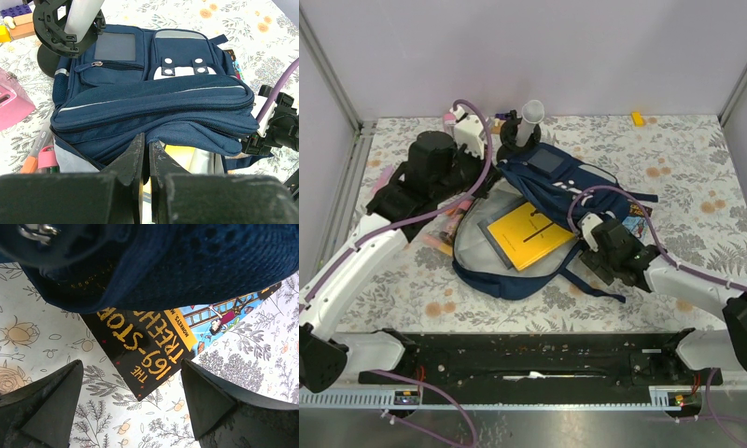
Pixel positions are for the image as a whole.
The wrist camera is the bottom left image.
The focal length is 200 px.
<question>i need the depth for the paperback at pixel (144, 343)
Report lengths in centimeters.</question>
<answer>16cm</answer>
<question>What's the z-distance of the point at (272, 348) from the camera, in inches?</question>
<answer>12in</answer>
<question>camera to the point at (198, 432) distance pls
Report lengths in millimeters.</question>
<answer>111mm</answer>
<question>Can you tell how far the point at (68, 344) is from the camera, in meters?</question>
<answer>0.15m</answer>
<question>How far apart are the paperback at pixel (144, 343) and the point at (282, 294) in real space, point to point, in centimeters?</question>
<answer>21cm</answer>
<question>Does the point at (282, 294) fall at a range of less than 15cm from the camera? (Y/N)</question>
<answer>N</answer>
